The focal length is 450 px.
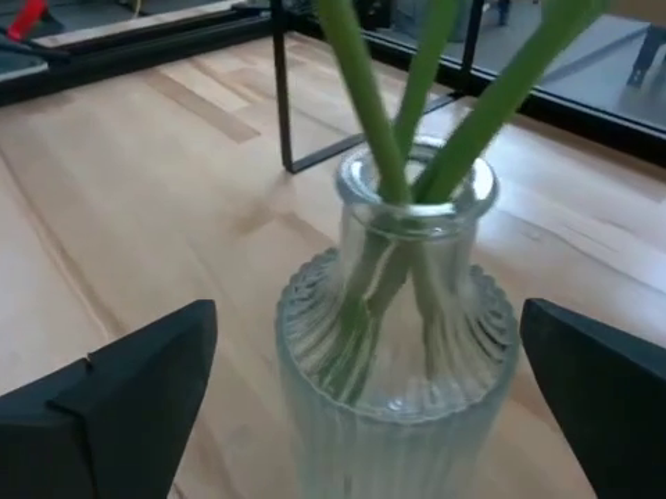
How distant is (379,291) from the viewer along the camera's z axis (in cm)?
8.5

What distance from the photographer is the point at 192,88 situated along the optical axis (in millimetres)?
423

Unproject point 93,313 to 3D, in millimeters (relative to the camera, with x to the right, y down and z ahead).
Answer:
(-117, 32, 221)

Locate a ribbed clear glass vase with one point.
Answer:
(391, 345)

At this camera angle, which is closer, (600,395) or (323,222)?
(600,395)

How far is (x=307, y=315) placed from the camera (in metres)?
0.10

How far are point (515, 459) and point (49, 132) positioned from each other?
39.5 cm

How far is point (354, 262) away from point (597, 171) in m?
0.30

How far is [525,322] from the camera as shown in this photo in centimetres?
10.5

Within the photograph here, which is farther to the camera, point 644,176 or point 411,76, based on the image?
point 644,176

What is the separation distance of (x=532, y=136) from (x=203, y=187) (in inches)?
9.95

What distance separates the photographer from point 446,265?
0.08m

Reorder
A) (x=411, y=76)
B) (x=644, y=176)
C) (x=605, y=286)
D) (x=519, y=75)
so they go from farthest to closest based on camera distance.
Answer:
(x=644, y=176), (x=605, y=286), (x=411, y=76), (x=519, y=75)

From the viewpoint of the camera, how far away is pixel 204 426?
0.18 m

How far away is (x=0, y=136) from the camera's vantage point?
1.171ft

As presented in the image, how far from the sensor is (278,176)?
0.31 meters

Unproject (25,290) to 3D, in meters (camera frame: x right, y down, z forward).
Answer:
(-0.159, 0.021, 0.233)

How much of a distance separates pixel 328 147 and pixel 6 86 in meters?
0.29
